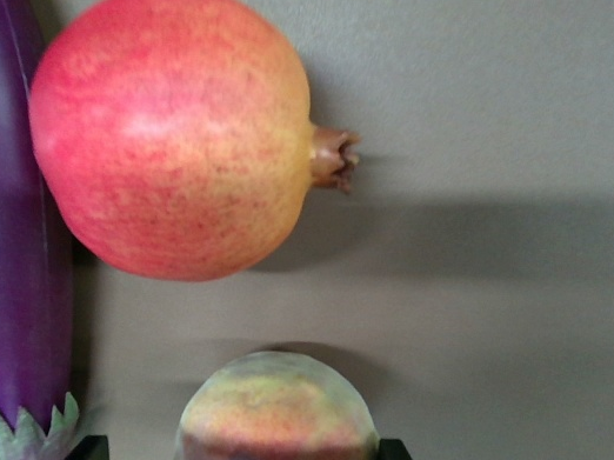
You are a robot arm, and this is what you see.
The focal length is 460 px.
**From the camera's view, is my hand to the left of the fruit near (181, 152)?**
Nope.

**In which vertical direction within the image would the gripper move away from the fruit near (181, 152)?**
Down.

